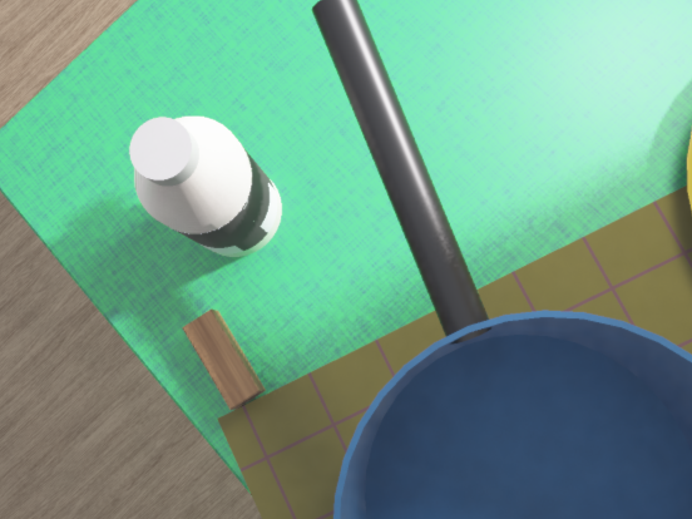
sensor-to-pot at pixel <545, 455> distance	47 cm
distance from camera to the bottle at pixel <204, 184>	39 cm
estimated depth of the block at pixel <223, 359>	48 cm
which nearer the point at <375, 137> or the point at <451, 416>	the point at <375, 137>
